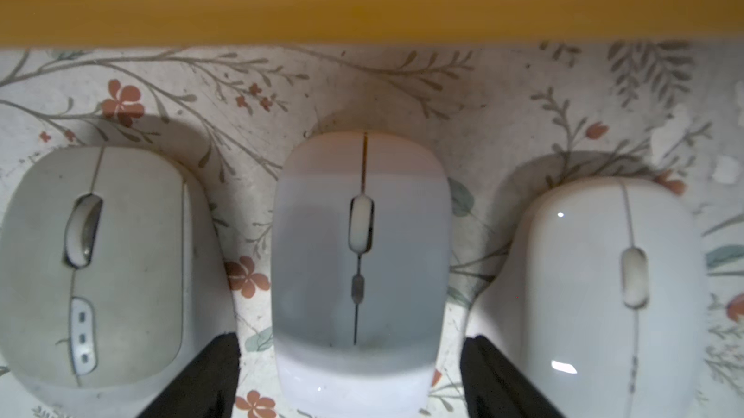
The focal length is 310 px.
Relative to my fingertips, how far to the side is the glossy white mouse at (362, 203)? Right: 2 mm.
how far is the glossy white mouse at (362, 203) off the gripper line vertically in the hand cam Up: 39 mm.
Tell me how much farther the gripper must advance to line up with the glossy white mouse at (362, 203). 17 mm.
